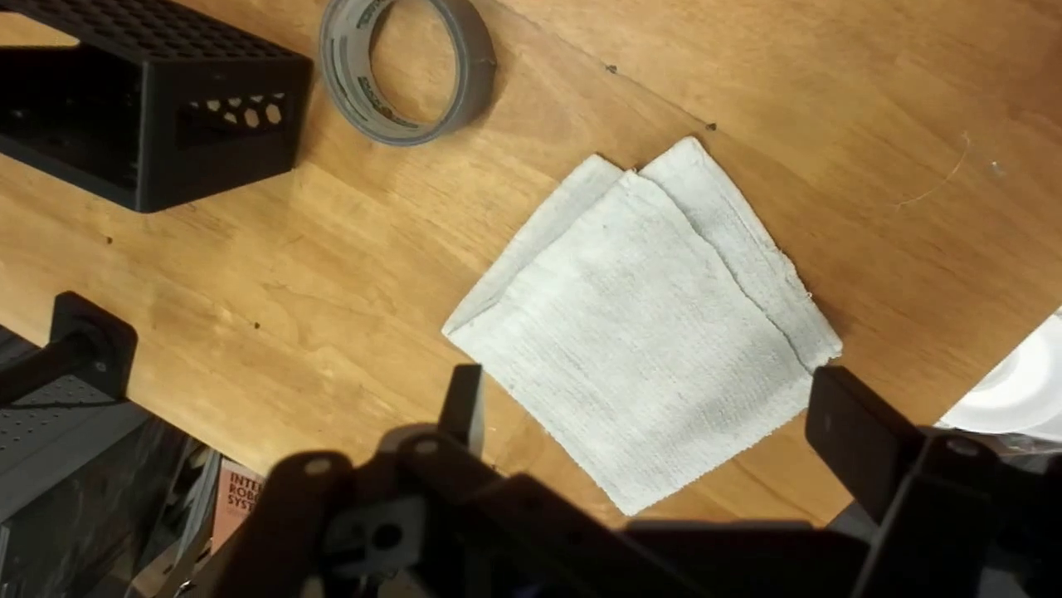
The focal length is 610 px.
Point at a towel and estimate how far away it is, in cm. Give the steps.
Location: (640, 321)
Endpoints: (540, 207), (767, 434)
Size in pixels = √((767 - 540)² + (434 - 207)²) = 321 px
Actual size ≈ 21.5 cm
Distance = focal length × actual size / size in pixels = 610 × 21.5 / 321 = 40.9 cm
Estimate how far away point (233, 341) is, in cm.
51.8
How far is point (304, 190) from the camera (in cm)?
44.4
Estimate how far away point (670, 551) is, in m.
0.090
